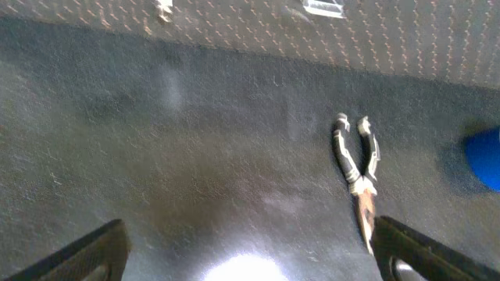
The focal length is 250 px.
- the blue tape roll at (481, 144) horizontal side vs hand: Right
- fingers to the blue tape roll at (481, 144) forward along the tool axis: 0.270m
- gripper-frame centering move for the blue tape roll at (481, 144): Right by 0.322m / down by 0.090m
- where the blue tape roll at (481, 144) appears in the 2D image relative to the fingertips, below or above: Above
